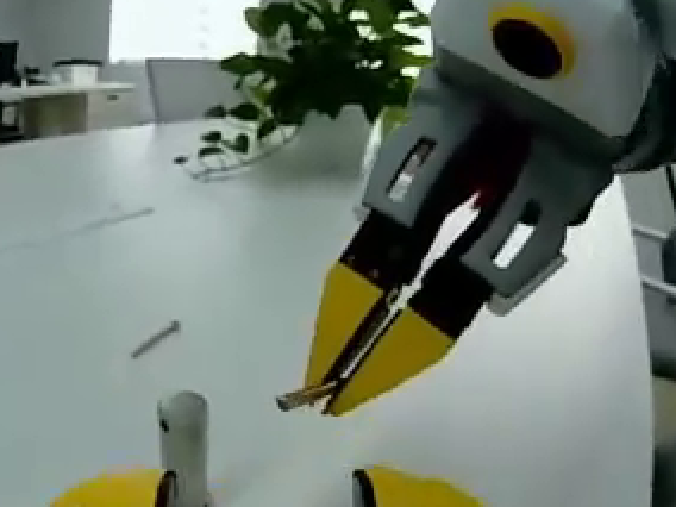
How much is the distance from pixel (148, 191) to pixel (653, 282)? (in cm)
approx 104.4 centimetres
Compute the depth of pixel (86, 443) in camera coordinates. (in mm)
It's 224 millimetres away.
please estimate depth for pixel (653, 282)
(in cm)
98.2 centimetres from the camera.
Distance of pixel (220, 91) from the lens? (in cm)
About 151.1 centimetres.
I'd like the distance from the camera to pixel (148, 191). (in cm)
Pixel (148, 191) sits about 67.1 centimetres away.
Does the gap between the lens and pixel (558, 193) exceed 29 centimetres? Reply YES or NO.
NO
